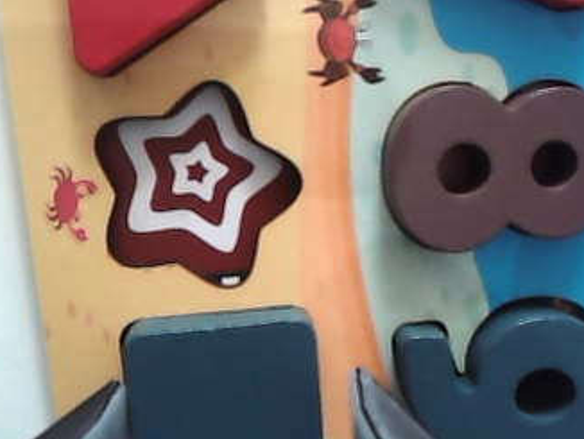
Do you know how wide the star cut-out @ (197, 176) is?
0.033 m
From the cube @ (224, 409), how far is the star cut-out @ (197, 176)?
0.040 m
